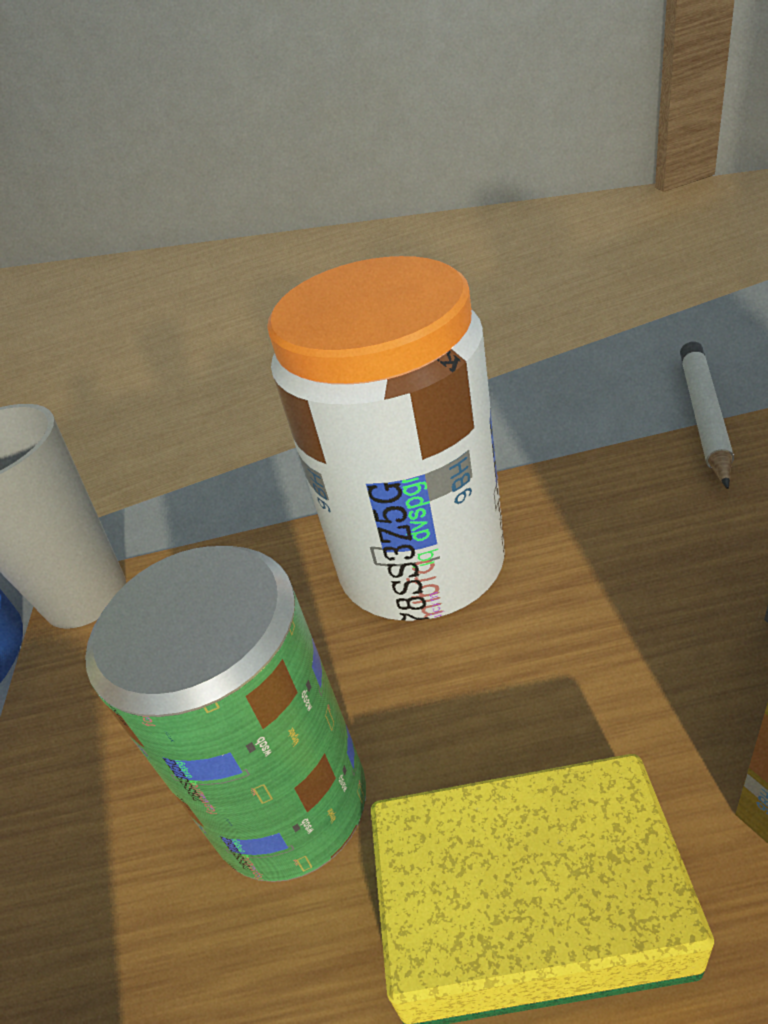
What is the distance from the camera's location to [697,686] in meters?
0.309

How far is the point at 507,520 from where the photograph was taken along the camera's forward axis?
40.5cm

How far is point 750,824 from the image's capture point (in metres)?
0.261

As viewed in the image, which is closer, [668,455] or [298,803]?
[298,803]

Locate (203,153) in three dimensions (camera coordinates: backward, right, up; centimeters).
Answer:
(-290.8, -72.0, 142.9)

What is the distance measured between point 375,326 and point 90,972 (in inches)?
10.26

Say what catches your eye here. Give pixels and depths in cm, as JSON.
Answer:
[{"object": "cup", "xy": [51, 523], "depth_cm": 35.7}, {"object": "jar", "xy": [394, 431], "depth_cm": 28.1}]

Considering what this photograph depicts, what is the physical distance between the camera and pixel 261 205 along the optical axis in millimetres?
3017

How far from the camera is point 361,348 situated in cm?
26.3

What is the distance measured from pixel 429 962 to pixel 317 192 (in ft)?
10.136

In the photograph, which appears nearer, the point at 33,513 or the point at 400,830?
the point at 400,830

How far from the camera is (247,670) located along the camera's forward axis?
20.6 cm

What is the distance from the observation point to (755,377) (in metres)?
0.463

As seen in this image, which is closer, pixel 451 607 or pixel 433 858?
pixel 433 858

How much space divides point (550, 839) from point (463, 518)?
13.4 cm

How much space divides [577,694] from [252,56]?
2.960 metres

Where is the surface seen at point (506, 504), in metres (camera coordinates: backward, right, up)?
(-0.414, 0.070, 0.004)

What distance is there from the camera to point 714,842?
0.262m
